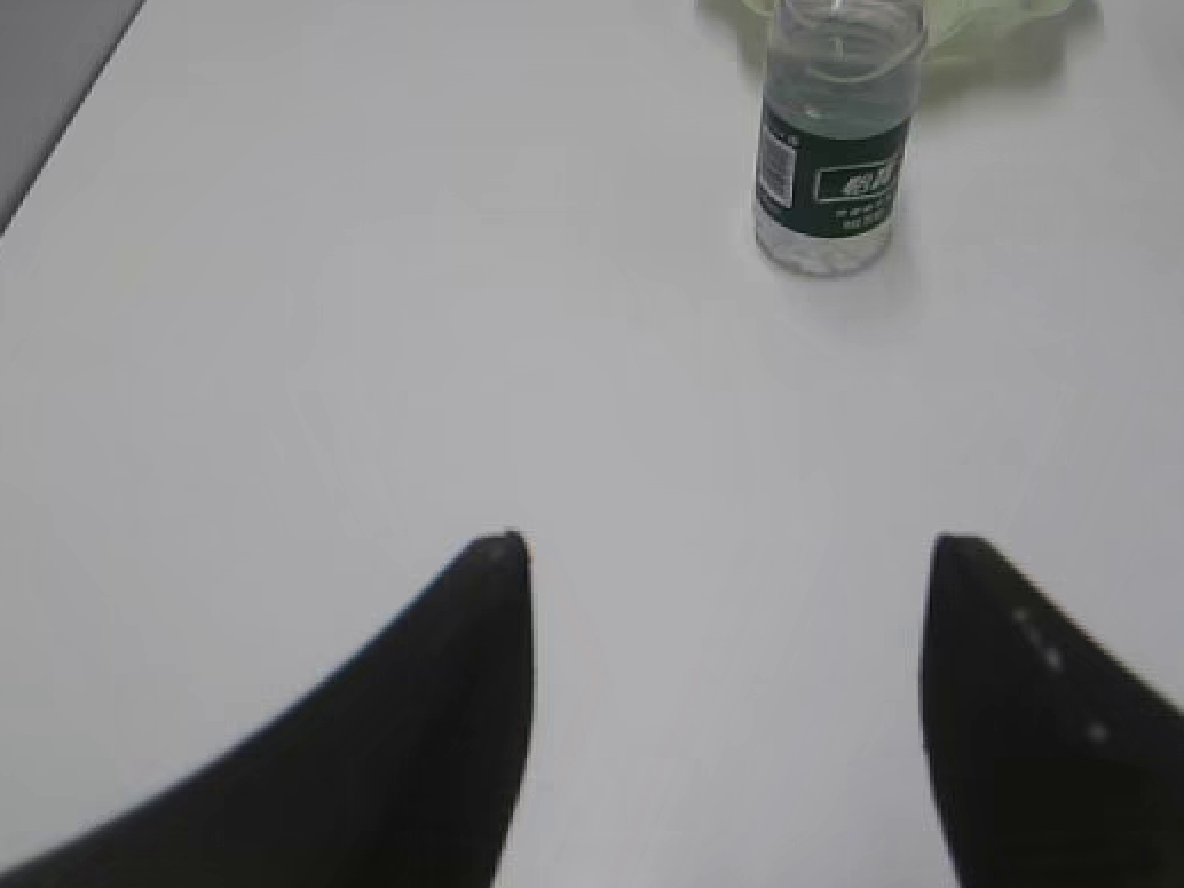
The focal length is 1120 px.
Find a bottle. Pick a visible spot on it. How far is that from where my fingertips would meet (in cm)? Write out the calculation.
Where the fingertips would meet: at (727, 645), depth ≈ 12.0 cm
Bottle: at (846, 35), depth ≈ 39.6 cm
Forward = object depth − fingertip depth = 39.6 − 12.0 = 27.6 cm
Right of the fingertips ≈ 4.8 cm
Down from the fingertips ≈ -13.3 cm
Distance = √(forward² + right² + down²) = √(27.6² + 4.8² + (-13.3)²) = 31.0 cm
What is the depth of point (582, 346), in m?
0.449
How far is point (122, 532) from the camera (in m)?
0.392
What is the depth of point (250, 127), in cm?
53.4
